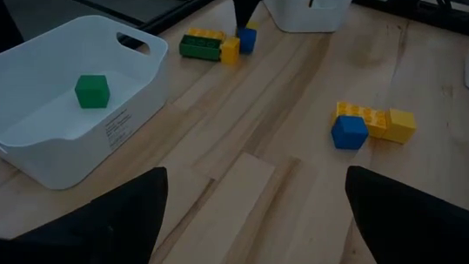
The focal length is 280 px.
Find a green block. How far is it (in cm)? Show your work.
Pixel: (91, 86)
Edges: (92, 75), (92, 107)
Size in the image = 107 − 75 = 32 px
True size ≈ 4.0 cm
Distance = focal length × true size ÷ size in the image = 280 × 4.0 ÷ 32 = 35.0 cm
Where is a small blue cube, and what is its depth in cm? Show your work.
Pixel: (349, 131)
Edges: (331, 132), (367, 132)
Size in the image = 367 − 331 = 36 px
True size ≈ 4.1 cm
Distance = focal length × true size ÷ size in the image = 280 × 4.1 ÷ 36 = 31.9 cm
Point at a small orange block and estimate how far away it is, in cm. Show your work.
Pixel: (231, 45)
Edges: (229, 64), (231, 37)
Size in the image = √((231 − 229)² + (64 − 37)²) = 27 px
True size ≈ 4.1 cm
Distance = focal length × true size ÷ size in the image = 280 × 4.1 ÷ 27 = 42.5 cm
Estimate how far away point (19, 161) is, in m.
0.25
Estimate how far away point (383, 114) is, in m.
0.36
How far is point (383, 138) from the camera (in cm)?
36.5
